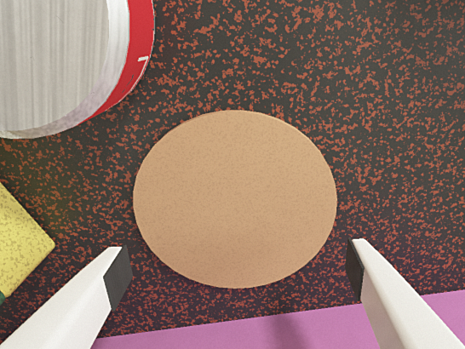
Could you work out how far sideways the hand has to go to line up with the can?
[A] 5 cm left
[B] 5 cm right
A
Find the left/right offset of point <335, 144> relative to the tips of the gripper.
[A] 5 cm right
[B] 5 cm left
A
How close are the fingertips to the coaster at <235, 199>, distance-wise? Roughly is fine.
3 cm
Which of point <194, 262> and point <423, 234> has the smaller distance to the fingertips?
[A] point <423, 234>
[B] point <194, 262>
B
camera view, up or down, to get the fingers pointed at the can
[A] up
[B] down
A
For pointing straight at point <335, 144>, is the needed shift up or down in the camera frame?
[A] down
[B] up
B
